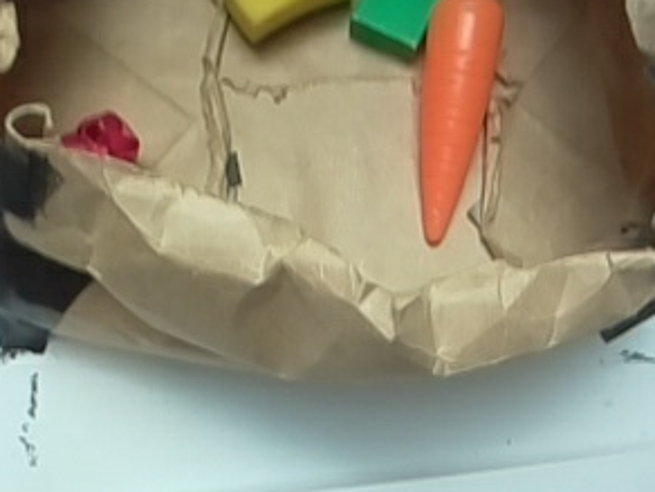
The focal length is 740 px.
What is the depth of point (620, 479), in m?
0.266
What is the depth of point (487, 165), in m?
0.275
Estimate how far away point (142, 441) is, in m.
0.272
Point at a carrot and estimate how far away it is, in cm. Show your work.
Location: (456, 99)
Opposite edges: (426, 71), (495, 78)
Size in pixels = √((495 − 426)² + (78 − 71)²) = 69 px
Physical size ≈ 2.5 cm
Depth = focal length × physical size / size in pixels = 740 × 2.5 / 69 = 26.8 cm
